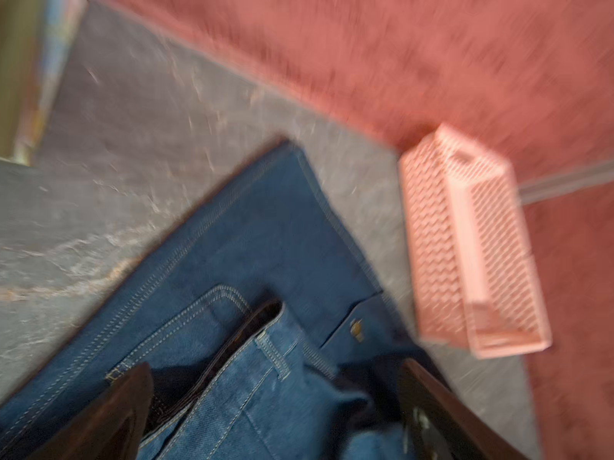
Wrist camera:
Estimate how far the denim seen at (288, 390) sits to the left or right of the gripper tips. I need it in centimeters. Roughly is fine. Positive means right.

2

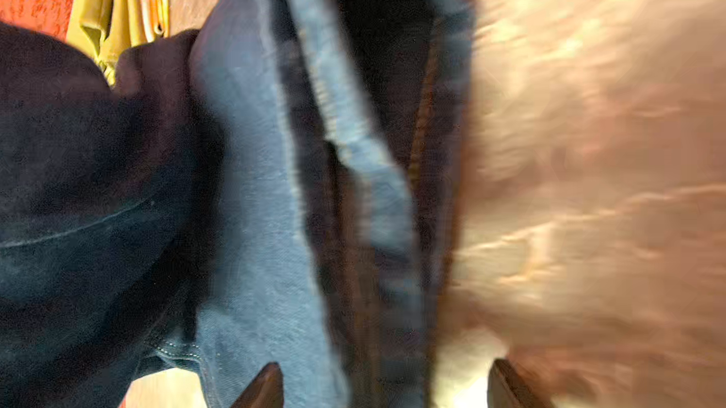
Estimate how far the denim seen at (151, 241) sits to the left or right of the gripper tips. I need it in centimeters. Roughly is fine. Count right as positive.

-11

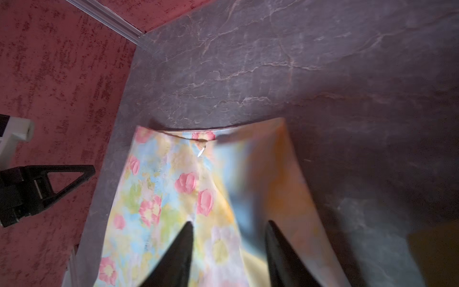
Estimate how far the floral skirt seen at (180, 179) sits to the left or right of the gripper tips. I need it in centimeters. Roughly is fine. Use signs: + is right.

-6

